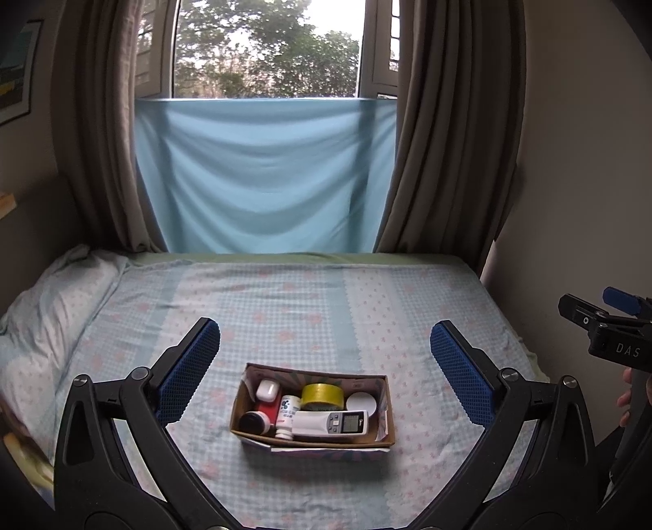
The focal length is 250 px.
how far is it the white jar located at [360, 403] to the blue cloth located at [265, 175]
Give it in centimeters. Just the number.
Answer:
97.8
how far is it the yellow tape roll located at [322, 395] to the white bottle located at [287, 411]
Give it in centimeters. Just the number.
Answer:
9.3
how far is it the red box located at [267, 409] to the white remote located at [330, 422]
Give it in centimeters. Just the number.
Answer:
15.3
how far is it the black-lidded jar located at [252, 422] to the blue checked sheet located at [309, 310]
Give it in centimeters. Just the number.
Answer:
43.5
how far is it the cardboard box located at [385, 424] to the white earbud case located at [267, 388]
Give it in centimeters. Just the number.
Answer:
27.7
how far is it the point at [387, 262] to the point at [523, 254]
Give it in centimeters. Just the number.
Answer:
62.7
